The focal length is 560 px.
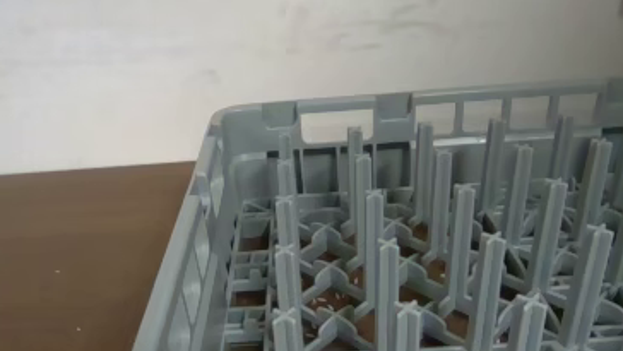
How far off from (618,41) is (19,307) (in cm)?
61.9

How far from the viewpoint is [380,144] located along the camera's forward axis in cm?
48.6

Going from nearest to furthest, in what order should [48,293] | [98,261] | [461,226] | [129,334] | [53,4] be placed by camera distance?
[461,226], [129,334], [48,293], [98,261], [53,4]

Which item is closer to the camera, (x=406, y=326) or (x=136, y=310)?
(x=406, y=326)

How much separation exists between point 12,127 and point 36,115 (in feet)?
0.109

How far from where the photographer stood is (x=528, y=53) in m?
0.598

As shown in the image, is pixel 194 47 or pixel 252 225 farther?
pixel 194 47

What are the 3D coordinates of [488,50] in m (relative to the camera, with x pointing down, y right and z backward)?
(-0.129, 0.183, -0.595)

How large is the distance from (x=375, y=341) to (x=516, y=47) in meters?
0.404

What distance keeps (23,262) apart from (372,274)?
0.306m

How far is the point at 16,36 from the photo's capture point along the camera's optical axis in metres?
0.568

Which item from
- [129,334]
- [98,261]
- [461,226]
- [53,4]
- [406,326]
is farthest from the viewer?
[53,4]

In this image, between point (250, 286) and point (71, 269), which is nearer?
point (250, 286)

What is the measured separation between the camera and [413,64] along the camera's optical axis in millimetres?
598

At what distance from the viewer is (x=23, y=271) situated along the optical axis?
451 mm

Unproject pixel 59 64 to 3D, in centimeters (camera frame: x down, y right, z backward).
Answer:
(-11.8, -26.8, -58.1)

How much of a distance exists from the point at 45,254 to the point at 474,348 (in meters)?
0.363

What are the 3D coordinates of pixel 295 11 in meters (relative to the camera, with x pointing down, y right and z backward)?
(-0.165, -0.017, -0.571)

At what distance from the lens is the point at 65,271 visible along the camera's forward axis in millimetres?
448

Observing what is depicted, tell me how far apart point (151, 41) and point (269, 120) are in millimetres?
187

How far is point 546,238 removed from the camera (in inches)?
13.60

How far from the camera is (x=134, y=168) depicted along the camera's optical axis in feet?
2.063

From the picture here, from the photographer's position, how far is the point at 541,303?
0.239 metres
